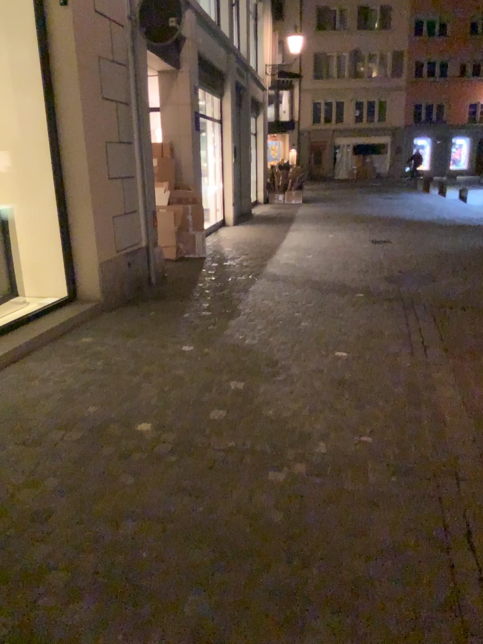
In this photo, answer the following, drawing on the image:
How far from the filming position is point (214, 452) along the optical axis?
2637 mm

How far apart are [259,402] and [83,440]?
3.40 ft

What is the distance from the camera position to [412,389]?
11.0ft

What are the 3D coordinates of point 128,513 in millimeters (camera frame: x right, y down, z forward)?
(-459, 811, 2168)

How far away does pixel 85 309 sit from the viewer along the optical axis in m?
4.93

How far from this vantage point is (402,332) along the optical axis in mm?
4500

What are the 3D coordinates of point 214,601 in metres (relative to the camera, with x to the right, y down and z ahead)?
(-0.09, 0.93, 1.73)

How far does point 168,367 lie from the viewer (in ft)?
12.2

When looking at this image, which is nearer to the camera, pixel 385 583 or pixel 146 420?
pixel 385 583

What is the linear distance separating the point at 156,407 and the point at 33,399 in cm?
75

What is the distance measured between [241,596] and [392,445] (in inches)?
49.4

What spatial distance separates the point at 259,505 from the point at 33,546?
35.1 inches

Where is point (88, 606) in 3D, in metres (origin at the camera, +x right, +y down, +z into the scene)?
(-0.49, 0.93, 1.70)

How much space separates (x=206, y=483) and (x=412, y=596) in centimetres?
97

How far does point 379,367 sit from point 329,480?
4.89ft

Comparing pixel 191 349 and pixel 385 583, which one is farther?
pixel 191 349

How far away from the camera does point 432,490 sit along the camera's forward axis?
7.69 feet

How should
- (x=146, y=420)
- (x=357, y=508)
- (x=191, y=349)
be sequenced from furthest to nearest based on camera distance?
(x=191, y=349), (x=146, y=420), (x=357, y=508)

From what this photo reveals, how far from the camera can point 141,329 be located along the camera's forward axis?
4504 millimetres

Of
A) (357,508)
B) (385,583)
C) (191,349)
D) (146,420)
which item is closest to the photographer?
(385,583)

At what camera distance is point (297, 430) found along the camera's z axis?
2.85 meters

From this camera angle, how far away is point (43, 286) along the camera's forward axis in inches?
192
